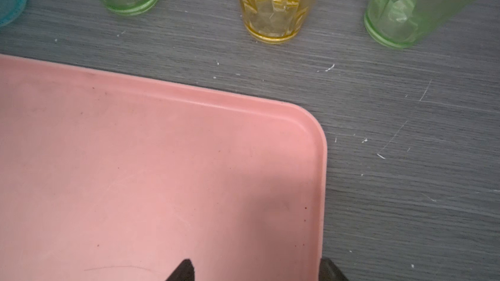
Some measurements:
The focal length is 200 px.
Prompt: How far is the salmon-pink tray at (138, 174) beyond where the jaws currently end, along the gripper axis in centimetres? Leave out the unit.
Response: 7.1

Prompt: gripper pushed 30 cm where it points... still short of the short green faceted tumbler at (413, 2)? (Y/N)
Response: N.

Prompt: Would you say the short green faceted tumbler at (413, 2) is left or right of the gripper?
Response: right

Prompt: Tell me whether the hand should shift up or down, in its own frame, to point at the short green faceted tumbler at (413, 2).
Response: up

